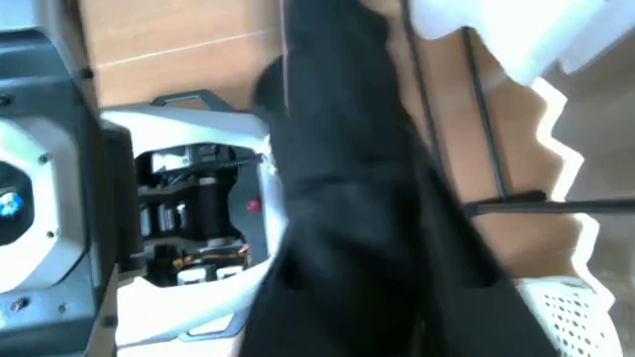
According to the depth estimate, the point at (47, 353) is 342 mm from the camera.
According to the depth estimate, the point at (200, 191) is 976 mm from the camera.
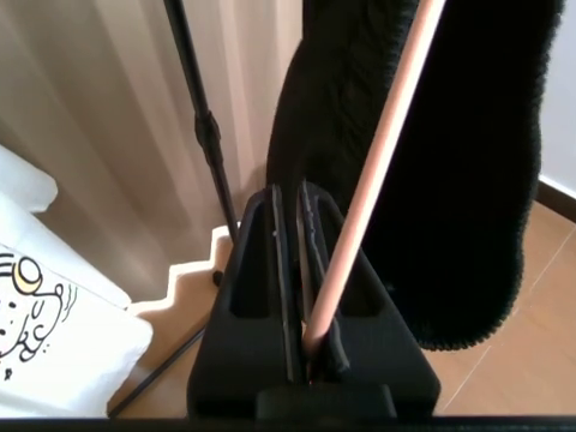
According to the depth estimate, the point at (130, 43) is 670 mm from the camera.
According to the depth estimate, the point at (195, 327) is 1243 mm from the camera.
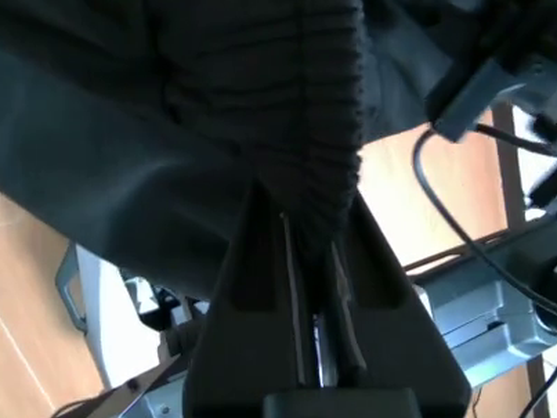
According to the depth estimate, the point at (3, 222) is 1100 mm from the camera.
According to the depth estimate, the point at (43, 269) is 1151 mm from the camera.
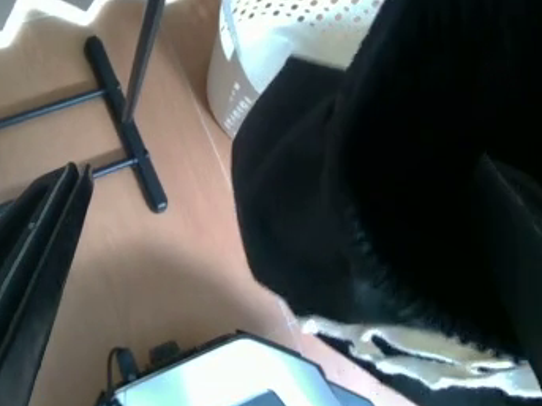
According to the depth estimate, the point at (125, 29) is 1177 mm from the camera.
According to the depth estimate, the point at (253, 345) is 863 mm from the camera.
